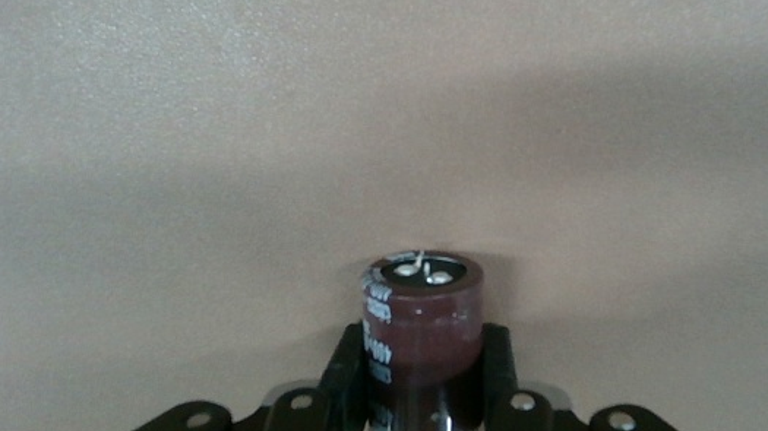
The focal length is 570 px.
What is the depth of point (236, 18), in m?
0.14
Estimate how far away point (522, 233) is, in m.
0.15
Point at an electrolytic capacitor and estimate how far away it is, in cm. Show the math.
Location: (423, 319)
Edge pixels: (367, 358), (479, 358)
Size in pixels = 479 − 367 = 112 px
Physical size ≈ 2.7 cm
Depth = focal length × physical size / size in pixels = 570 × 2.7 / 112 = 13.7 cm
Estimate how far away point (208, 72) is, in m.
0.15
